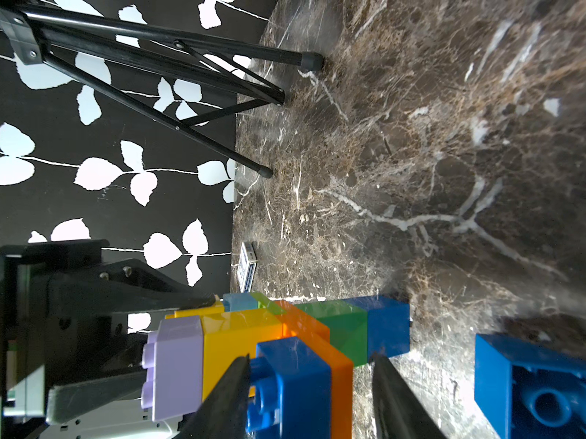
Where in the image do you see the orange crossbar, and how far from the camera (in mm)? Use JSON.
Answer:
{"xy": [339, 379], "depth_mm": 88}

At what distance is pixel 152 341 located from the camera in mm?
116

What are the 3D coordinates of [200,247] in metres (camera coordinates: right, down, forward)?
(-0.293, 0.085, 0.806)

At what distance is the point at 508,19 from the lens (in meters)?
0.123

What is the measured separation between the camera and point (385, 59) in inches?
7.99

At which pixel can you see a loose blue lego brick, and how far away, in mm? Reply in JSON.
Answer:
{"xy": [537, 391], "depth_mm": 89}

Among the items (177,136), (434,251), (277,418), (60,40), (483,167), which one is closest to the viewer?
(277,418)

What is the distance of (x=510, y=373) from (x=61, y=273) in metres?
0.221

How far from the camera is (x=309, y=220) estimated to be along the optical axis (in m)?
0.314

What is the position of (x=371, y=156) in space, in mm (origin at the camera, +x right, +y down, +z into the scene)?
(70, -51, 214)

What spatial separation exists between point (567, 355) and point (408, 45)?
0.648 ft

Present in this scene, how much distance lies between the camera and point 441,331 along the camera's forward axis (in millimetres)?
147

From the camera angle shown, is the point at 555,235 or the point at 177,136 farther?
the point at 177,136

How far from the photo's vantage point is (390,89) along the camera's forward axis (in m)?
0.197

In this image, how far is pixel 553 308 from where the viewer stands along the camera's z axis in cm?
10.1

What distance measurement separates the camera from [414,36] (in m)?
0.178

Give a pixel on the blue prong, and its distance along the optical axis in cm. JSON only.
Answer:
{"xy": [293, 379], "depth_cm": 8.2}

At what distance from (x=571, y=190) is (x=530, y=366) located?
0.231 ft

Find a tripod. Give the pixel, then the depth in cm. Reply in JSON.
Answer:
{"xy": [263, 99], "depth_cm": 38.8}

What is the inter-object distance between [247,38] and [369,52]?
485 mm

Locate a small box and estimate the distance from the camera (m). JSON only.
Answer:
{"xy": [245, 266], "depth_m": 0.532}

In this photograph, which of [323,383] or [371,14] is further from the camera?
[371,14]
